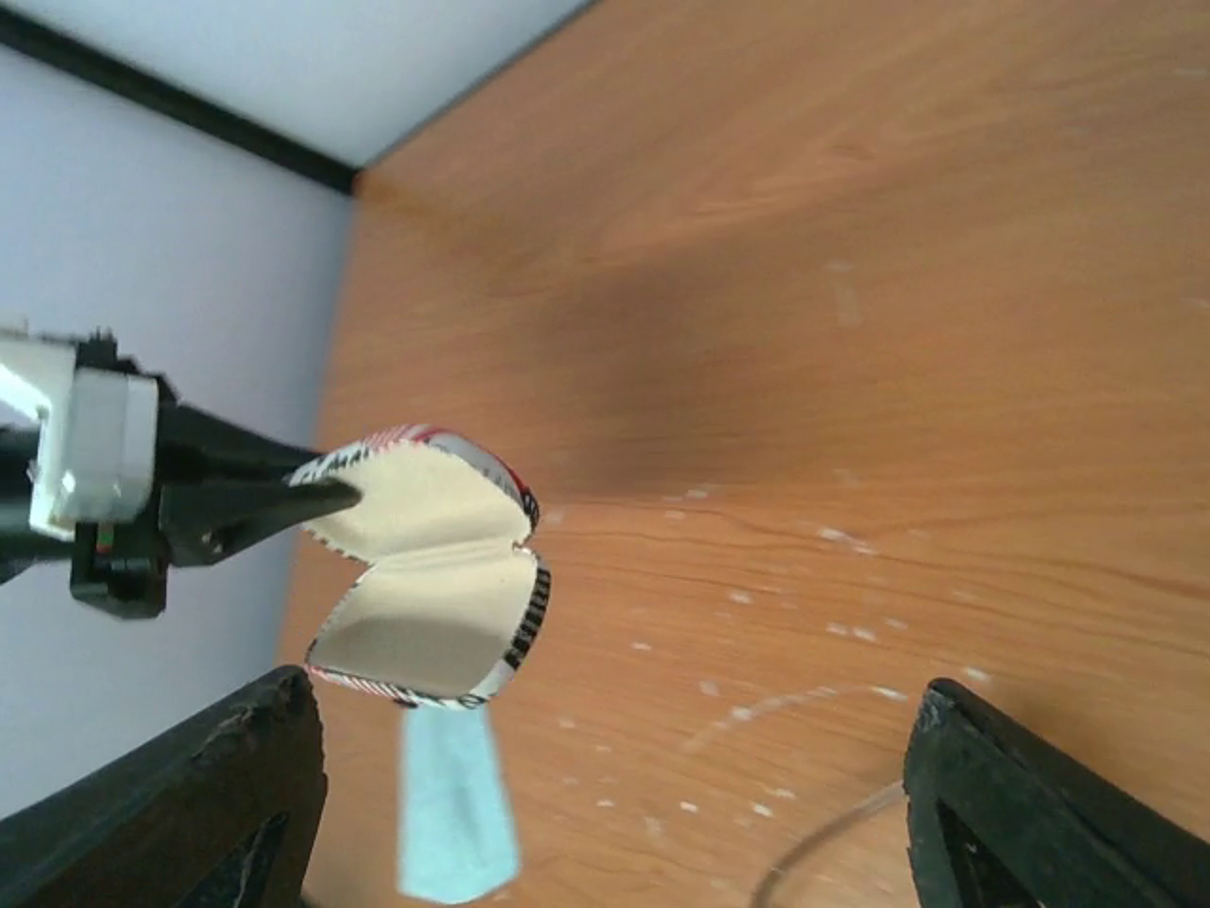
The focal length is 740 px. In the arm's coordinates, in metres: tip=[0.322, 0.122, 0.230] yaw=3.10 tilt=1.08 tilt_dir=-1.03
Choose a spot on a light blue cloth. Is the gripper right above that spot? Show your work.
Light blue cloth: pixel (460, 852)
Where the gripper would land: (1108, 709)
Gap right in the picture ≈ -0.373 m
Gap up in the picture ≈ -0.082 m
Picture right, in the arm's axes = (cos(yaw), sin(yaw)) = (cos(3.10), sin(3.10)) = (-0.999, 0.042)
Picture up, in the arm's axes = (-sin(yaw), cos(yaw)) = (-0.042, -0.999)
Move = gap right · picture right + gap up · picture up = -0.373 · (-0.999, 0.042) + (-0.082) · (-0.042, -0.999) = (0.376, 0.066) m
New position = tip + move = (0.322, 0.122) + (0.376, 0.066) = (0.698, 0.188) m
Length of the move = √(0.376² + 0.066²) = 0.382 m
Lined up (within 0.02 m)? 0.382 ≥ 0.02, so no
